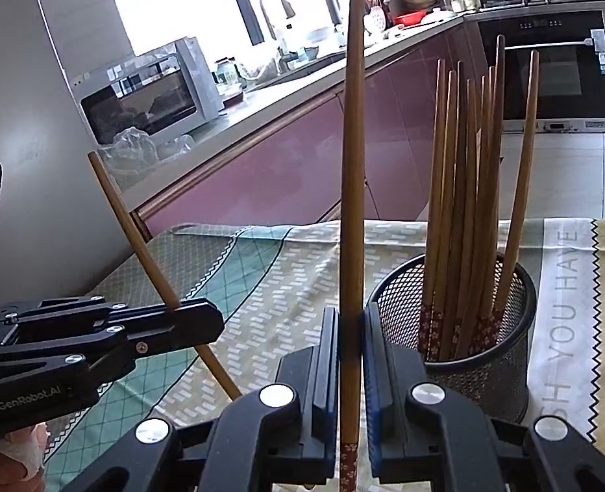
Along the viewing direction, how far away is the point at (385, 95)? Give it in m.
roughly 1.368 m

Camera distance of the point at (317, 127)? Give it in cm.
roughly 110.9 cm

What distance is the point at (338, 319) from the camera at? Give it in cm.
roughly 11.4 cm

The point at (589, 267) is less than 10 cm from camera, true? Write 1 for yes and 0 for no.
0

